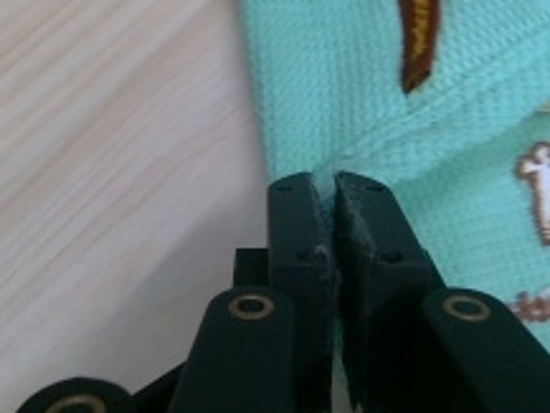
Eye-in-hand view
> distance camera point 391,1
12.2 centimetres.
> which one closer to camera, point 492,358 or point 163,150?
Point 492,358.
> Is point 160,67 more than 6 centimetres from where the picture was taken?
Yes.
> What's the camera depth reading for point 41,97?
13.5 centimetres.
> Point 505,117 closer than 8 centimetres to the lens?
No.
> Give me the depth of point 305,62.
11.5 centimetres.
